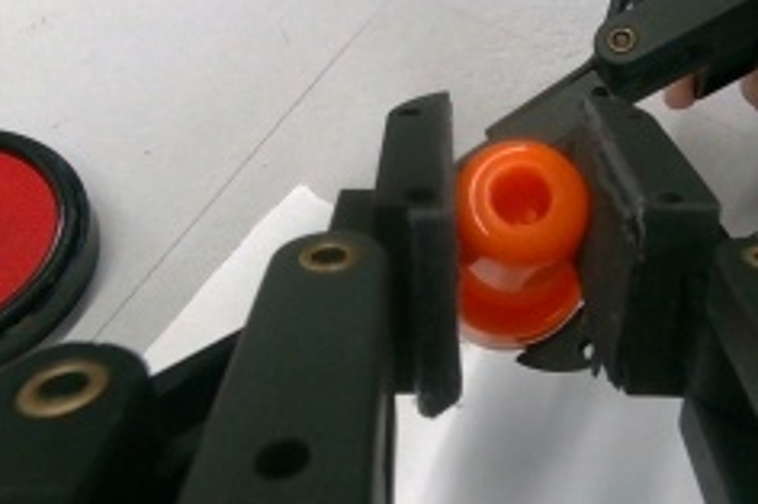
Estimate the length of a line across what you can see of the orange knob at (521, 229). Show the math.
Real span ≈ 3.2 cm
Opposite edges: (521, 142), (521, 345)
Span in pixels = 345 − 142 = 203 px
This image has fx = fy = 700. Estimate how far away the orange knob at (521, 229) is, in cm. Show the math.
Depth = focal length × real span ÷ span in pixels = 700 × 3.2 ÷ 203 = 11.0 cm
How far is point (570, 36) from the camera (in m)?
0.26
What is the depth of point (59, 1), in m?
0.23
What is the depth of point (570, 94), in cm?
12.9
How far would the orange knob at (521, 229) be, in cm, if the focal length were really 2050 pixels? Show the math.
Depth = focal length × real span ÷ span in pixels = 2050 × 3.2 ÷ 203 = 32.3 cm
